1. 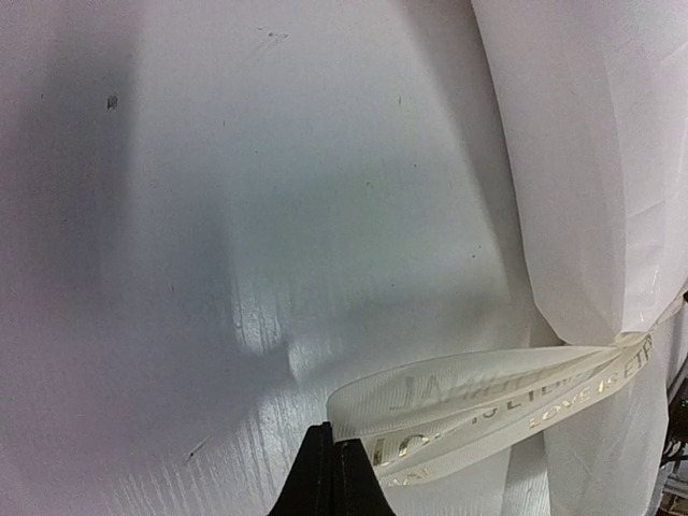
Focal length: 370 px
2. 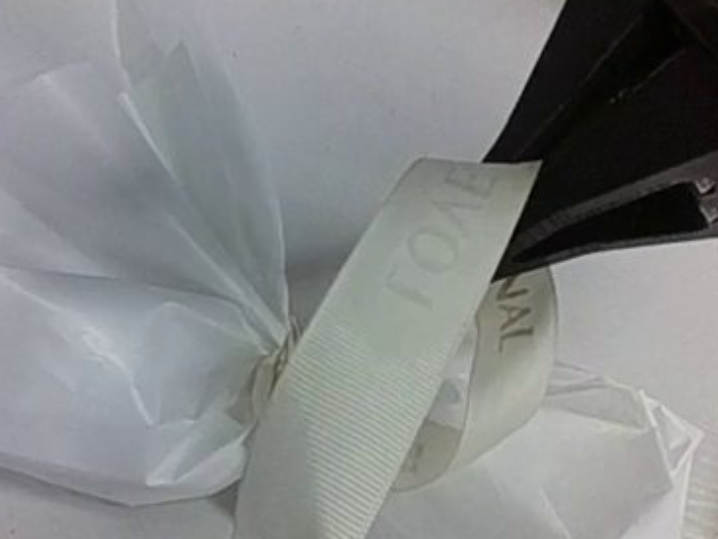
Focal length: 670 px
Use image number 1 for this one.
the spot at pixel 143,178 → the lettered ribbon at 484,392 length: 12.7 cm
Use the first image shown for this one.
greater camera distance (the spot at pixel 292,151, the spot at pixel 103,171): The spot at pixel 292,151
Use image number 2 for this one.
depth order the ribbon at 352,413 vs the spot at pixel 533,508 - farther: The spot at pixel 533,508
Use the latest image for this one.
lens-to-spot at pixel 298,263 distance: 28.6 cm
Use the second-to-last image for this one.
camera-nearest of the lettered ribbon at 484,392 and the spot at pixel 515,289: The lettered ribbon at 484,392
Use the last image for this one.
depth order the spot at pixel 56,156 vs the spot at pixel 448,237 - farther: The spot at pixel 56,156
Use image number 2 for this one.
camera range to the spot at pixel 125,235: 18.3 cm
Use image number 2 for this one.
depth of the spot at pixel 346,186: 31.1 cm
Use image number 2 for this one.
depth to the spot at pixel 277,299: 21.3 cm
